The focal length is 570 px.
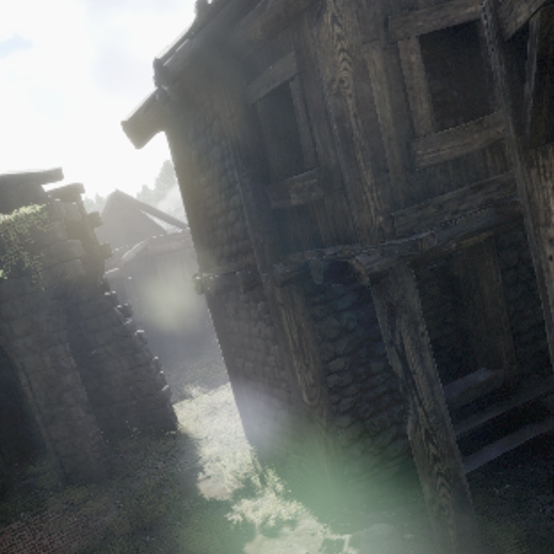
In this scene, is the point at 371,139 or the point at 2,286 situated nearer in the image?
the point at 371,139

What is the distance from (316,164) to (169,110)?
3.48 metres

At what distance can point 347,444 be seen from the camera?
8110 mm

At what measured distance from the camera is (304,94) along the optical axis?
6.46 m

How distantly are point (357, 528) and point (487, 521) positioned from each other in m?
1.58

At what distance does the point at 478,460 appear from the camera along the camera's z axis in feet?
27.3

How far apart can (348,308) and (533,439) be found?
334cm

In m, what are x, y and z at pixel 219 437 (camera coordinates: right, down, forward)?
(-1.39, 3.83, 12.98)

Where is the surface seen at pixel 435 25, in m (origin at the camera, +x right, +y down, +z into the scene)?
(1.48, -2.38, 6.19)

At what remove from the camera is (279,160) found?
291 inches

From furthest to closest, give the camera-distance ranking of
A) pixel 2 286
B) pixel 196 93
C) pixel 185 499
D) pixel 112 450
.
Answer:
pixel 112 450, pixel 2 286, pixel 185 499, pixel 196 93

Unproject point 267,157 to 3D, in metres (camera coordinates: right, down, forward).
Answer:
(-0.18, -1.49, 7.62)

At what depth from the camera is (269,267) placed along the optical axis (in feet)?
25.8

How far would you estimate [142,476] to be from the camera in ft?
37.5

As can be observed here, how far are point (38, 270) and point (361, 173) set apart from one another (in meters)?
7.35

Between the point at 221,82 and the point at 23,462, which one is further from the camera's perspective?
the point at 23,462

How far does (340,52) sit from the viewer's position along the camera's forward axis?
580cm

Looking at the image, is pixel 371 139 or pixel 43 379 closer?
pixel 371 139

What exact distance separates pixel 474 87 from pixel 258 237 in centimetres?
297

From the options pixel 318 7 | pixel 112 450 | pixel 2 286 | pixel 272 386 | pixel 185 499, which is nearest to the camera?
pixel 318 7

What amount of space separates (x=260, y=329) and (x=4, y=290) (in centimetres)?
614

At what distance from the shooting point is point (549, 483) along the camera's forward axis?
24.7 feet

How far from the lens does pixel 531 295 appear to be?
9.63 meters
